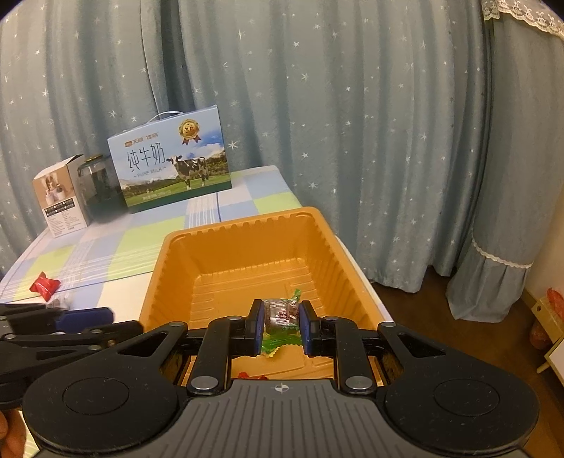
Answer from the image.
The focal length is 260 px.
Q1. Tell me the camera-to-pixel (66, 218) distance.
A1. approx. 0.534 meters

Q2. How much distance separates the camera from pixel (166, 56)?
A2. approx. 0.583 meters

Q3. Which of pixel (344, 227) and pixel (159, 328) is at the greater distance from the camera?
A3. pixel (344, 227)

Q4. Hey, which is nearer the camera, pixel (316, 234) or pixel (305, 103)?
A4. pixel (316, 234)

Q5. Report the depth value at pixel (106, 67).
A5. approx. 0.565 meters

